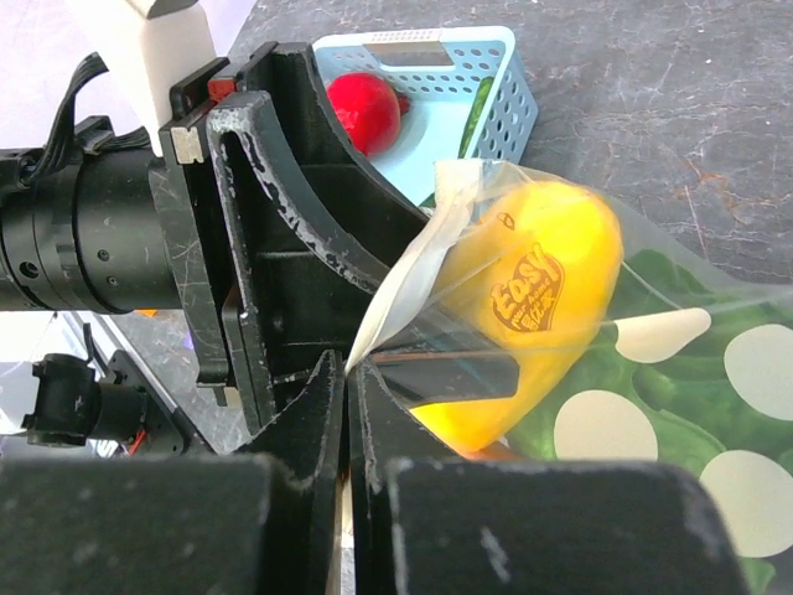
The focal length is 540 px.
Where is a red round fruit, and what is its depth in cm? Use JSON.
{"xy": [361, 96], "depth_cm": 46.2}
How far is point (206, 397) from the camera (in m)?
0.57
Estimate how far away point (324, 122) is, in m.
0.19
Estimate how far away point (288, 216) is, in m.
0.13
